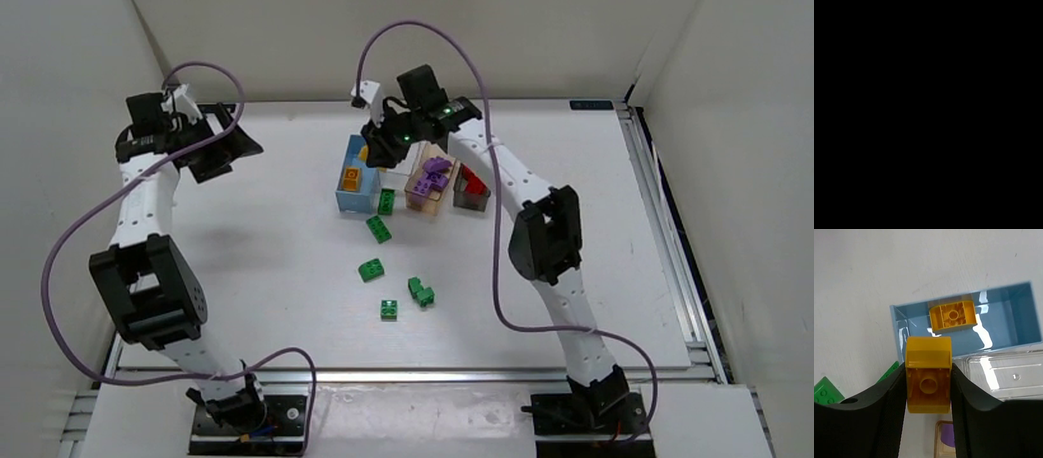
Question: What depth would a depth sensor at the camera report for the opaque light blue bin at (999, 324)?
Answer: 0.275 m

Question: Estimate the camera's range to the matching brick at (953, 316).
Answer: 0.243 m

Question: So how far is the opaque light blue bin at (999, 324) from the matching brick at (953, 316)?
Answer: 0.082 m

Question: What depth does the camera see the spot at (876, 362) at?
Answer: 0.293 m

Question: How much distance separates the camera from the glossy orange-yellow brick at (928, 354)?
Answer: 0.129 m

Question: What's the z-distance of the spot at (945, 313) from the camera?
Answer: 0.242 m

